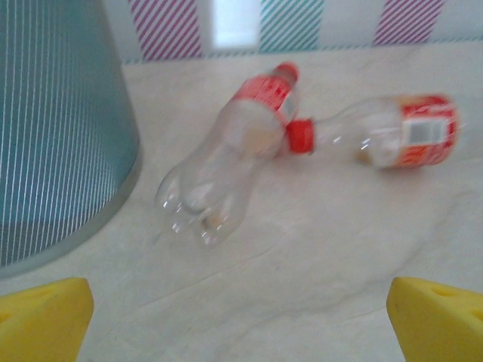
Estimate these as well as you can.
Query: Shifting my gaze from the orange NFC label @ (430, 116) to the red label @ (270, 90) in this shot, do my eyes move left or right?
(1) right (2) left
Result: 2
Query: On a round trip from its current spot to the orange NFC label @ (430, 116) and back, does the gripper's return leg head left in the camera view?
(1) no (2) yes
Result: 2
